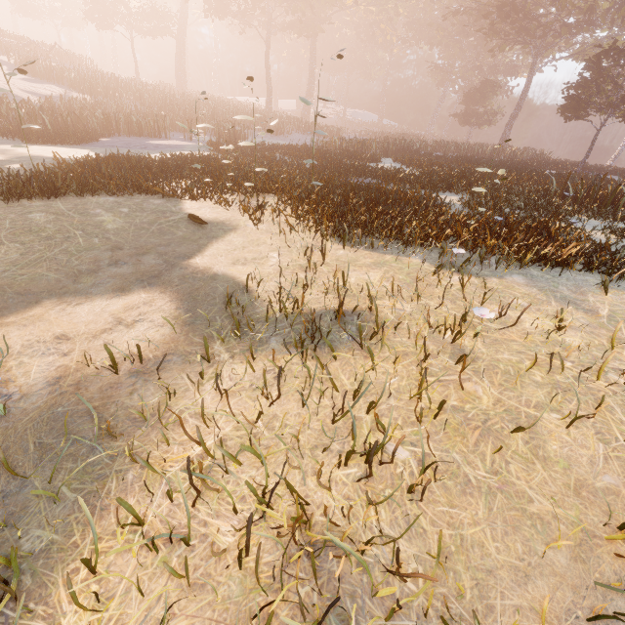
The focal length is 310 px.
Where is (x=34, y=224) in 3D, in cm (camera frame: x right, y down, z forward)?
(-470, -149, 528)

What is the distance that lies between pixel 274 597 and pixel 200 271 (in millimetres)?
3998

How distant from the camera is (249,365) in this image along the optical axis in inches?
118

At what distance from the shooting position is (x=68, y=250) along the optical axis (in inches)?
188

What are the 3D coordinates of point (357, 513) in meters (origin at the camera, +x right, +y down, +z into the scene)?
(0.29, 1.30, 2.02)

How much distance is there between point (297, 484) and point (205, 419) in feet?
3.35

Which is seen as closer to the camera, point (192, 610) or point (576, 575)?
point (192, 610)

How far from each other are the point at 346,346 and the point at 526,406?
5.65 feet

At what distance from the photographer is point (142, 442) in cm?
254

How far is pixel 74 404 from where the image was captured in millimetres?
2832

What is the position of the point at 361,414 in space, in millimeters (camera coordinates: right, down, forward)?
(426, 881, 2697)

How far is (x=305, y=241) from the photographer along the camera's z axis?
5691mm

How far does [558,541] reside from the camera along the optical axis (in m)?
1.92

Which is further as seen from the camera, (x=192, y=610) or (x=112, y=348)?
(x=112, y=348)

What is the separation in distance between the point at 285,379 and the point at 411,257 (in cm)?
342

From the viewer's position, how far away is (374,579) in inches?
68.2

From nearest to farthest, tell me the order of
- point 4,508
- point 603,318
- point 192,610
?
point 192,610 → point 4,508 → point 603,318

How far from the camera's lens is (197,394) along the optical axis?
2951 mm

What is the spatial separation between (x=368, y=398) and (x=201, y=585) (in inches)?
68.5

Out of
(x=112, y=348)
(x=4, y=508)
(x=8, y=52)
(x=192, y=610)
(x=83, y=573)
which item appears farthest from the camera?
(x=8, y=52)

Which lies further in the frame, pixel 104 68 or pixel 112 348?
pixel 104 68

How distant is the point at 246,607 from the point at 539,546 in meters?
1.74

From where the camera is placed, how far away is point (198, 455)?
2.42 meters
